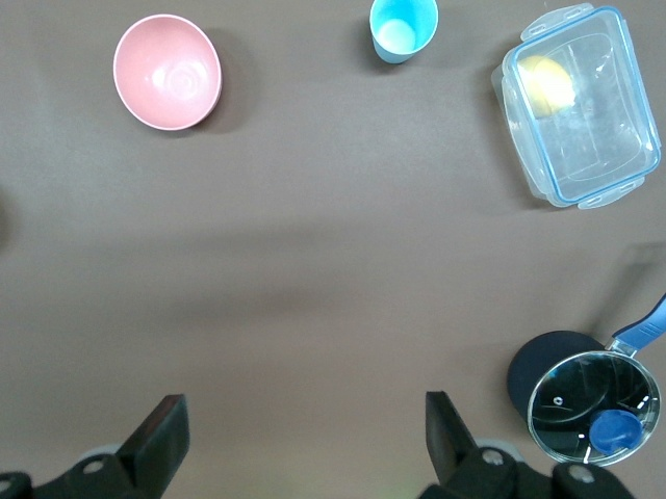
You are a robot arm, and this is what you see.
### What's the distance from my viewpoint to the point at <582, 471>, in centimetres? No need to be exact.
10 centimetres from the camera.

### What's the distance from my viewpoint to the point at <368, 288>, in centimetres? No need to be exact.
59 centimetres from the camera.

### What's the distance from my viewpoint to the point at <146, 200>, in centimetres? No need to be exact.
58 centimetres from the camera.

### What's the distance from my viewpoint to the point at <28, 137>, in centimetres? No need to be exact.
57 centimetres from the camera.

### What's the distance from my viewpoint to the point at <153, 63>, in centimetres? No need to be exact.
51 centimetres from the camera.

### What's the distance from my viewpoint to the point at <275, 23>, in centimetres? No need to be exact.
53 centimetres from the camera.

